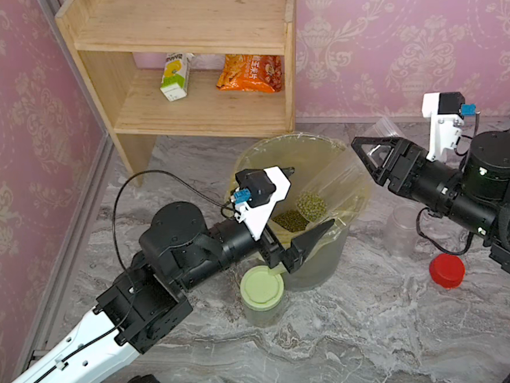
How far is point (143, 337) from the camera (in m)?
0.472
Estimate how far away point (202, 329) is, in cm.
86.6
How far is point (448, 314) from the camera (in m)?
0.882
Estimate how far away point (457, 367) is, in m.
0.823
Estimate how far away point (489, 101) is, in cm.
122.0
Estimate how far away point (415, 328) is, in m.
0.865
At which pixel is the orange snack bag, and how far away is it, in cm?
(243, 72), 96.7 cm
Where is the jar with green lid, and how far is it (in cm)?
(261, 296), 77.6 cm
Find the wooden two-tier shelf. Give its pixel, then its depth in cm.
(160, 62), 99.0 cm
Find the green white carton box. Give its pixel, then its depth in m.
(174, 79), 0.950 m
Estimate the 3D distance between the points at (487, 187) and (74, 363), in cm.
46.3
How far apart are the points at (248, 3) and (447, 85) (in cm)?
61.5
